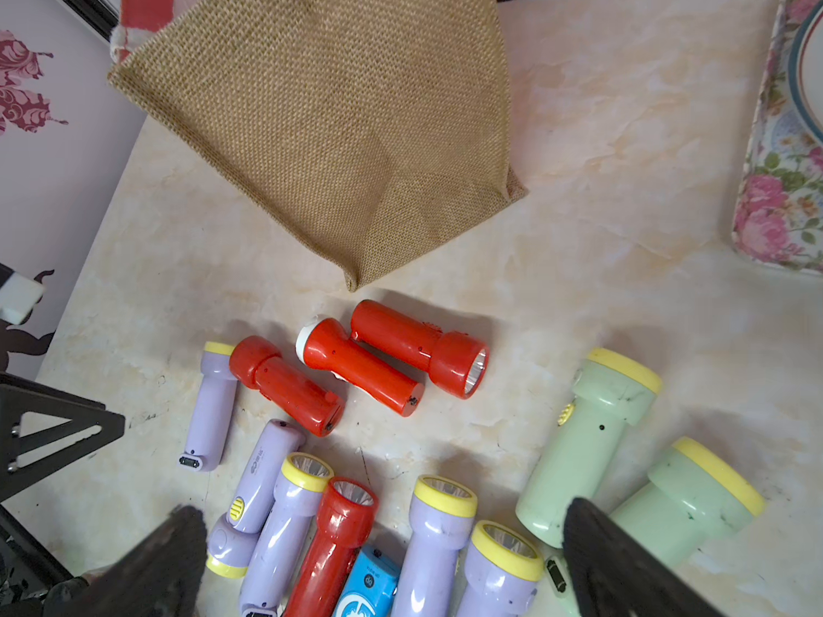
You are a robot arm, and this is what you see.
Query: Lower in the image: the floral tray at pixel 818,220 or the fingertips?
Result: The fingertips are lower in the image.
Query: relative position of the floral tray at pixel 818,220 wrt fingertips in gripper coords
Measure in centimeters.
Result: 29.1cm to the right, 3.1cm up and 18.7cm forward in the hand's frame.
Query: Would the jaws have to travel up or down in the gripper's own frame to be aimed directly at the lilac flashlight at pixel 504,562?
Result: In gripper coordinates, pointing straight at the lilac flashlight at pixel 504,562 requires the gripper to move down.
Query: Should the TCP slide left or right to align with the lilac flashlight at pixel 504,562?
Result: For the lilac flashlight at pixel 504,562, it's right.
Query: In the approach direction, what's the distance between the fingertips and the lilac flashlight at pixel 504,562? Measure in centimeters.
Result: About 8.0cm along the axis.
